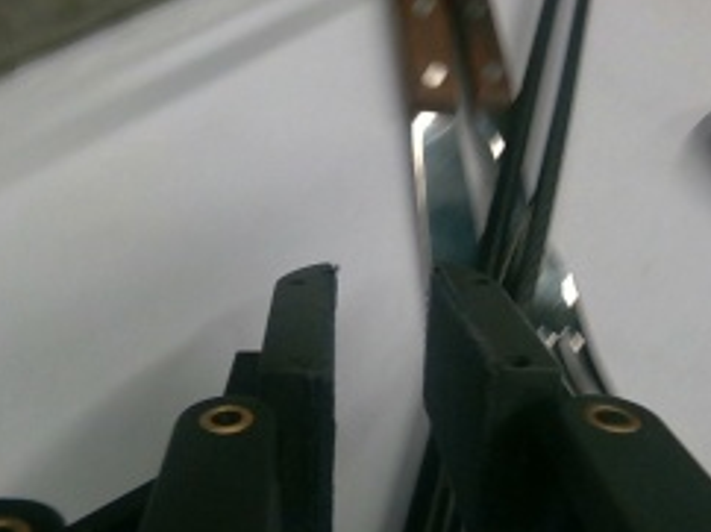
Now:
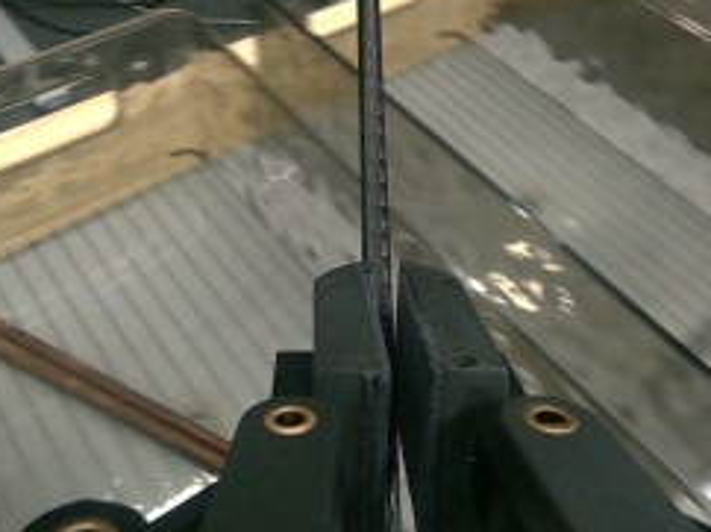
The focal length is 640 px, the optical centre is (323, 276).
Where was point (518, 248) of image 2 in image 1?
out of view
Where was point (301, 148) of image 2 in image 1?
out of view
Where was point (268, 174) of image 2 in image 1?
out of view
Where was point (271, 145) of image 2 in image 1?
out of view
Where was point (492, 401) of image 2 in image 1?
on the gripper
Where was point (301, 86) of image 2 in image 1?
out of view
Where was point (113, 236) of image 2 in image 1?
out of view
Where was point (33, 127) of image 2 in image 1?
out of view
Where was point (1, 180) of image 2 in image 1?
out of view
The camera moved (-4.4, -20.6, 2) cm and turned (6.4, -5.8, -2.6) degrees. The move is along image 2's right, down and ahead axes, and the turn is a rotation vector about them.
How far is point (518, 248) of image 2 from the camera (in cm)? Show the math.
In image 1: out of view, so can't triangulate
Depth ≈ 21.5 cm
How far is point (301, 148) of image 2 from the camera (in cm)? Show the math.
In image 1: out of view, so can't triangulate
Depth ≈ 23.4 cm
